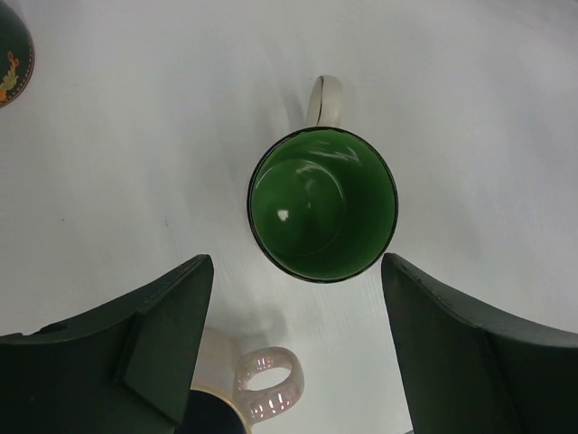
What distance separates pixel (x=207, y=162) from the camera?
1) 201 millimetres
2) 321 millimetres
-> 2
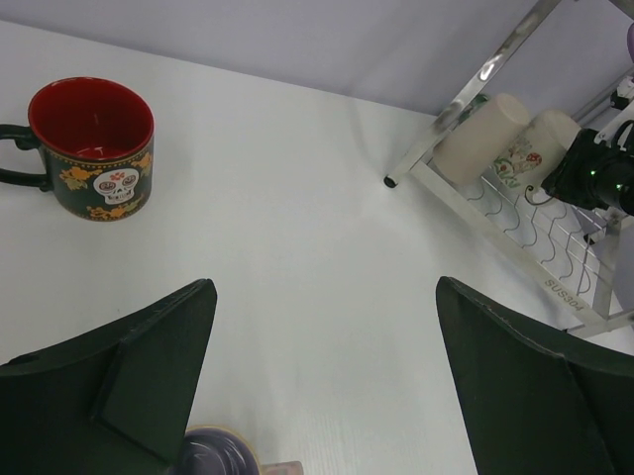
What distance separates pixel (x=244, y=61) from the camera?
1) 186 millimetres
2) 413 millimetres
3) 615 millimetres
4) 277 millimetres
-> 3
